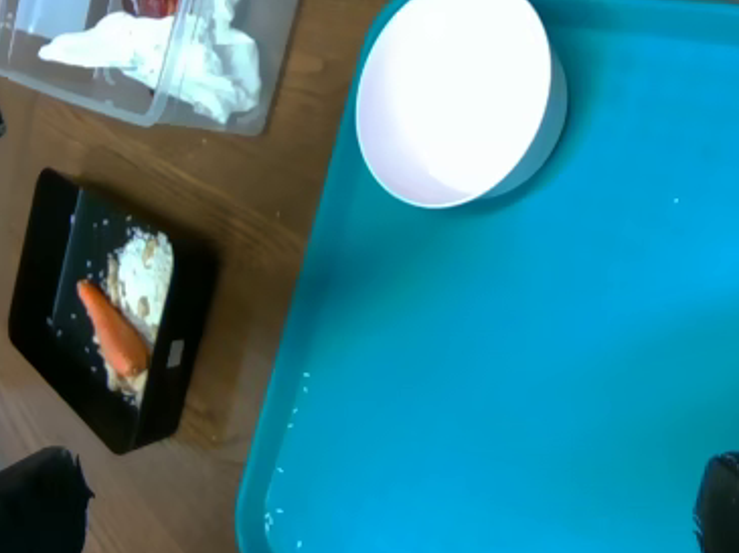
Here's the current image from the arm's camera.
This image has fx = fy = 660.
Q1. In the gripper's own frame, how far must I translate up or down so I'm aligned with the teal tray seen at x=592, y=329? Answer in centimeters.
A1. 10.3cm down

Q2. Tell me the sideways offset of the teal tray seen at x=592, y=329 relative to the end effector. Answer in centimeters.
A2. 9.9cm right

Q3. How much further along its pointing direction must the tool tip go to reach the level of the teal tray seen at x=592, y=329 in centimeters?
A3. 20.8cm

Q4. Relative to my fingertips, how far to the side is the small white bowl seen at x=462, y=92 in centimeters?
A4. 3.8cm right

